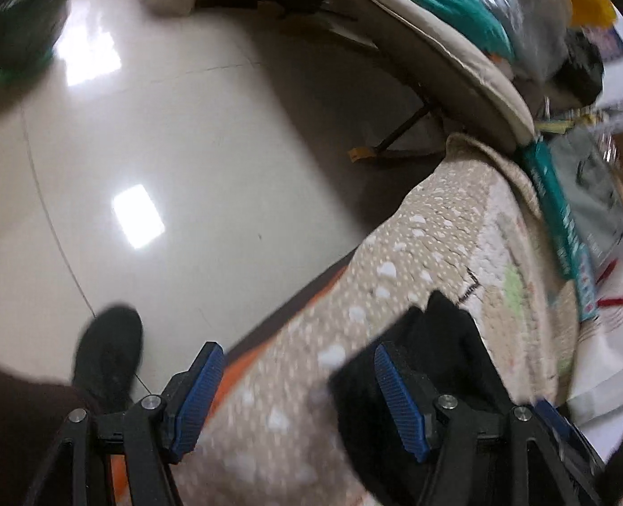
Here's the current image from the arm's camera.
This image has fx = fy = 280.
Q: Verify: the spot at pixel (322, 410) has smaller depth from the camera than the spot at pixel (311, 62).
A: Yes.
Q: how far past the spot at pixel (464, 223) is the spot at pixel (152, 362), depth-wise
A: The gap is 6.4 centimeters.
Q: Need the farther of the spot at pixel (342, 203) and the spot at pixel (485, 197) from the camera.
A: My answer is the spot at pixel (342, 203).
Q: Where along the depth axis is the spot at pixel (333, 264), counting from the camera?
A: Maybe 60.0 centimeters.
